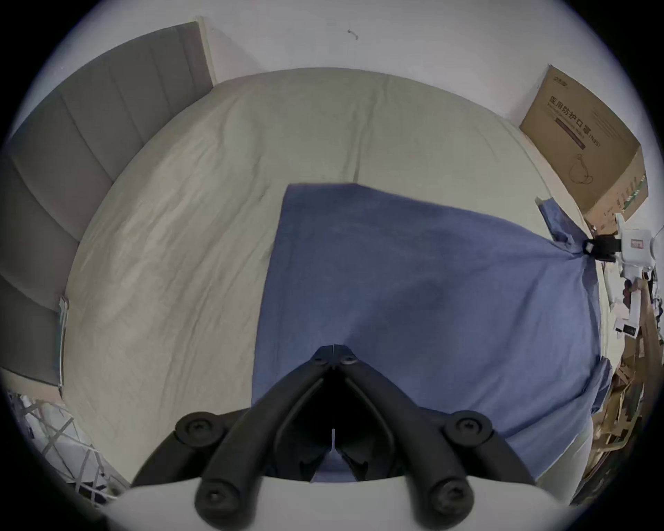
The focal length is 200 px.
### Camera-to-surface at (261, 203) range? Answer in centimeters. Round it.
About 19 centimeters.

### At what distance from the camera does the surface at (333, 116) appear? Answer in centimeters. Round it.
Estimated at 28 centimeters.

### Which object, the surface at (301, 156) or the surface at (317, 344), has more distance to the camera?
That's the surface at (301, 156).

